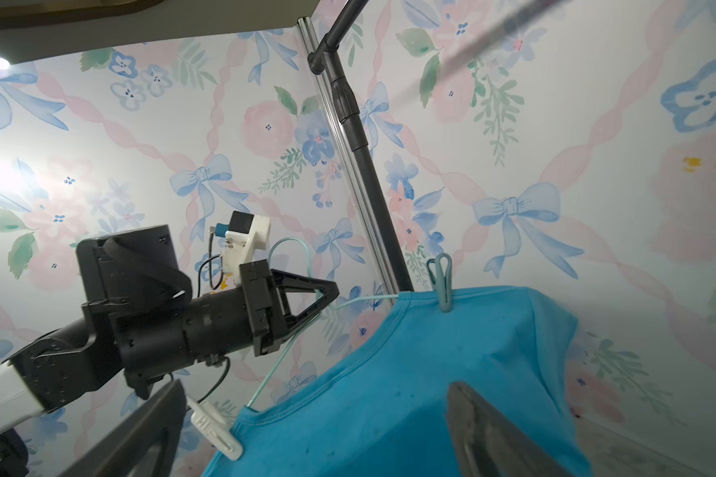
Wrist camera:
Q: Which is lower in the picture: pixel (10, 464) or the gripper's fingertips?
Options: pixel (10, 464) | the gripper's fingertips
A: pixel (10, 464)
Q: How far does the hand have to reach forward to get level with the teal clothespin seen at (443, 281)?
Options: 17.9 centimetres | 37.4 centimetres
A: 17.9 centimetres
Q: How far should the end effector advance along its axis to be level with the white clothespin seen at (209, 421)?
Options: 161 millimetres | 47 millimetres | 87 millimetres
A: 87 millimetres
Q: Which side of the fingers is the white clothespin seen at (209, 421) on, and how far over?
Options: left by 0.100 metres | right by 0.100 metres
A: left by 0.100 metres
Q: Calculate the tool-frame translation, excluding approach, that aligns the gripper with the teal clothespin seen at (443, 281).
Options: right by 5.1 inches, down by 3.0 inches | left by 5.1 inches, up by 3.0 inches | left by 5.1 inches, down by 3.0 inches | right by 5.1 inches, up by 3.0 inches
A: right by 5.1 inches, down by 3.0 inches
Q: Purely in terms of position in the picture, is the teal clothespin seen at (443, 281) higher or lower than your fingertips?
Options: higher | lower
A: higher
